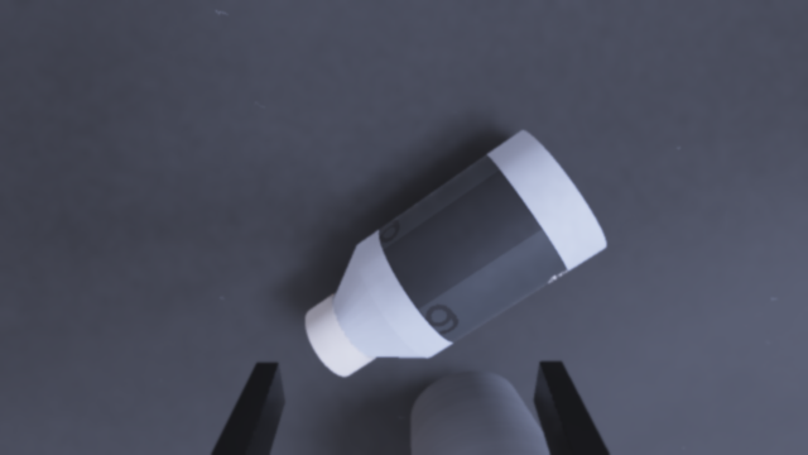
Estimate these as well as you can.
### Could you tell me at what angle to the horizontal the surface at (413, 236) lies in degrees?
66 degrees

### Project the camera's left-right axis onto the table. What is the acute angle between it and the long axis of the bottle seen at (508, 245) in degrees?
35 degrees

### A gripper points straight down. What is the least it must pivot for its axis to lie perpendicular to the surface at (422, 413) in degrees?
82 degrees

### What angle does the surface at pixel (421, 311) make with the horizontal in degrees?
14 degrees

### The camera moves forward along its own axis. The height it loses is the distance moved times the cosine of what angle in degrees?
28 degrees

